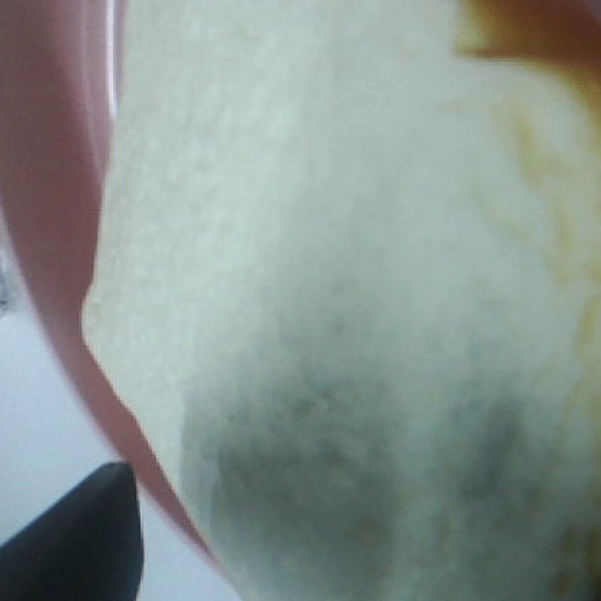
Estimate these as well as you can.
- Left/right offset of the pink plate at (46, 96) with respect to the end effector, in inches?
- 2.6in left
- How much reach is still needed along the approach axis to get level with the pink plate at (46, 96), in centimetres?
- 7.8cm
